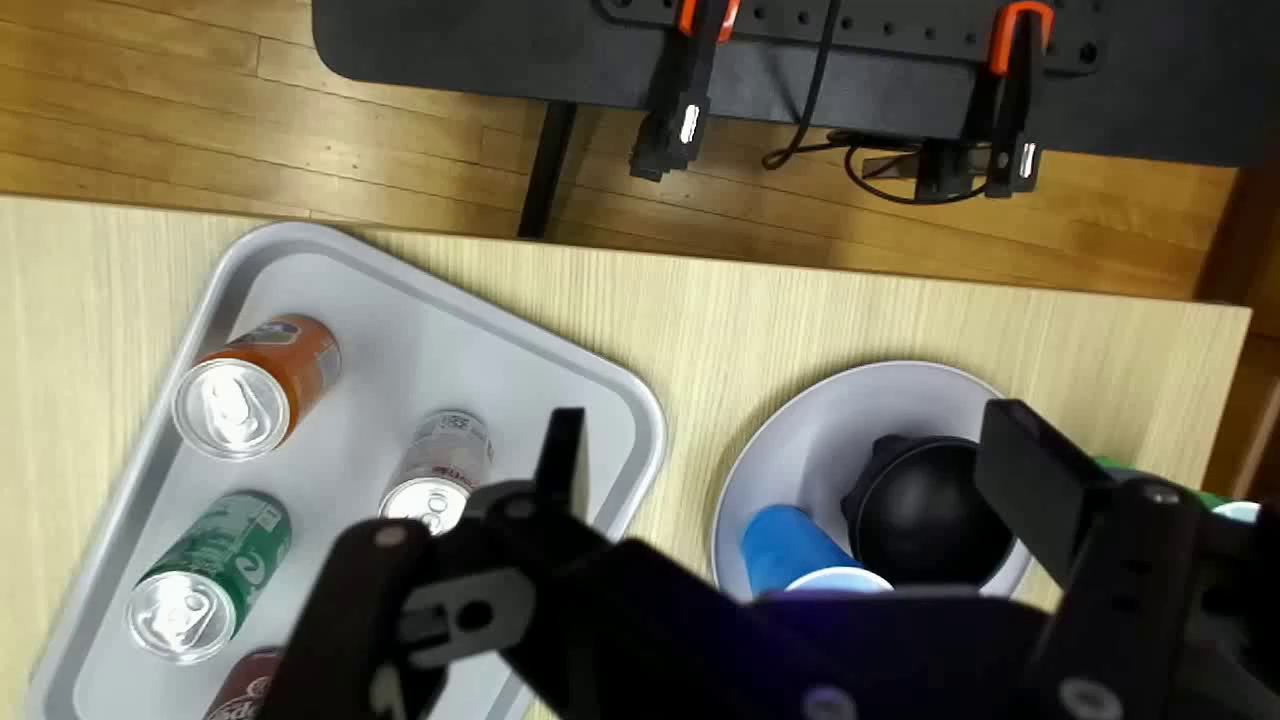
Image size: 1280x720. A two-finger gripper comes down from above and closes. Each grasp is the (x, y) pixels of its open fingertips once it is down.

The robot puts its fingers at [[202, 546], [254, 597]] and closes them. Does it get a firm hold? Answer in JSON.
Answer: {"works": false, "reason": "too_narrow"}

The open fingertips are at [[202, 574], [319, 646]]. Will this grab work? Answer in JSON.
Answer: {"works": false, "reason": "finger_hits_object"}

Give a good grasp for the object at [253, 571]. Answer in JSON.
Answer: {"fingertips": [[140, 549], [267, 620]]}

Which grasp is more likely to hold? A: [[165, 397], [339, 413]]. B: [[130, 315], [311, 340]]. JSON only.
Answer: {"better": "A", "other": "slips"}

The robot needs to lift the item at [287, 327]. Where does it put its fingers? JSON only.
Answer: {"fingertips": [[202, 337], [308, 443]]}

